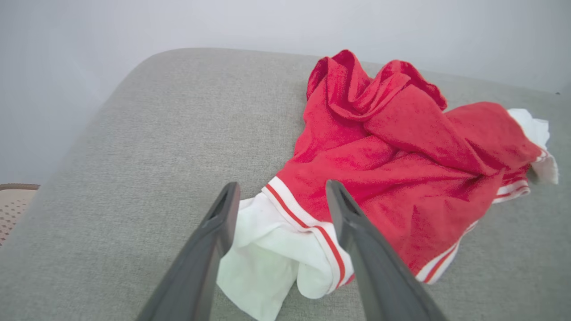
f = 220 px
depth to the point at [139, 129]: 266 mm
the point at [418, 30] z-depth: 467 mm
the point at [170, 189] depth estimate: 218 mm
the point at [453, 155] range from camera: 184 mm
the point at [151, 142] or the point at [475, 13] farther away: the point at [475, 13]
